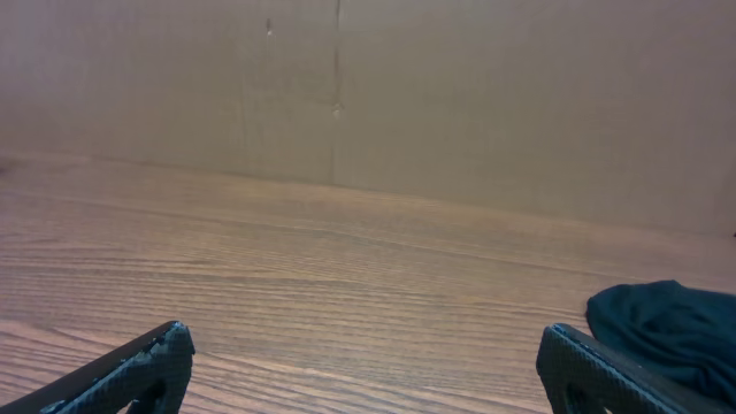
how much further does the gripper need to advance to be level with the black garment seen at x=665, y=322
Roughly 21.2 cm.
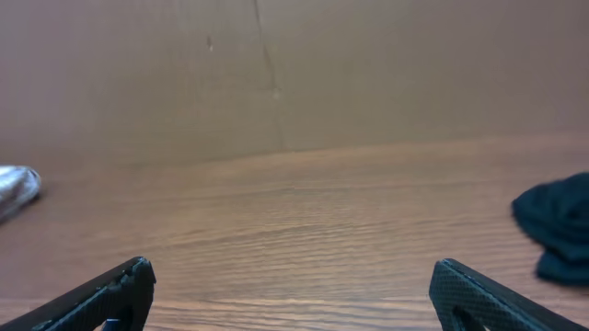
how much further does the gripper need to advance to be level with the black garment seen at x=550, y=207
Roughly 22.9 cm.
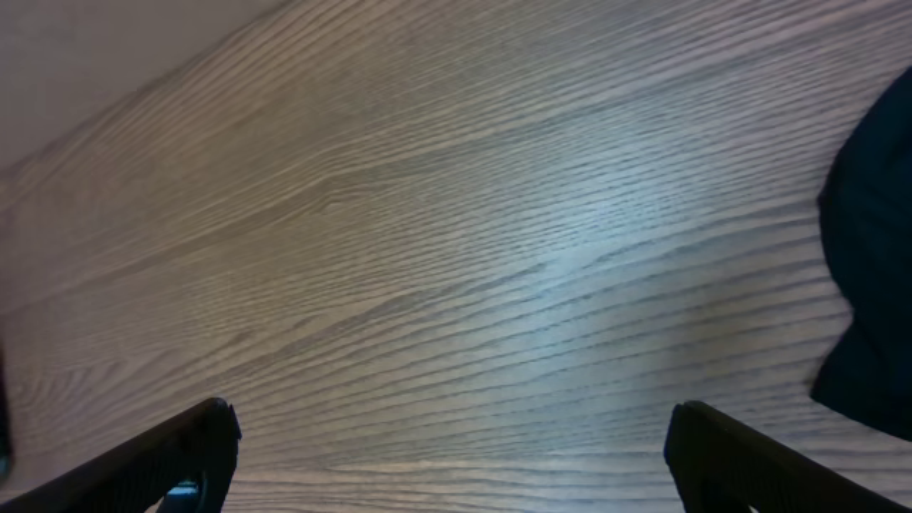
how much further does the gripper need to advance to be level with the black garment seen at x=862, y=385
Roughly 11.2 cm.
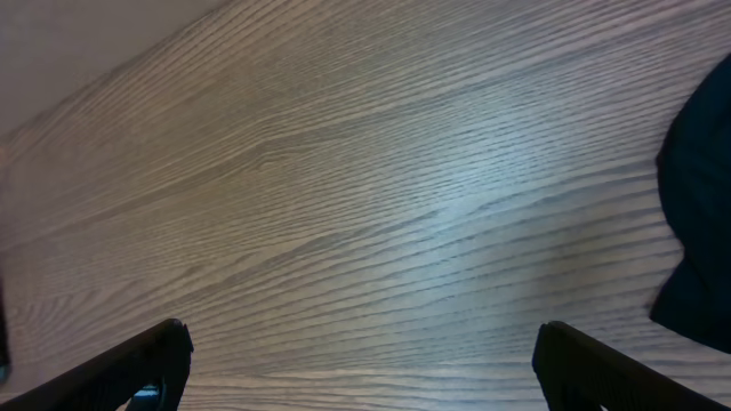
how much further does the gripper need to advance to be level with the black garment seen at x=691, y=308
Roughly 11.2 cm.
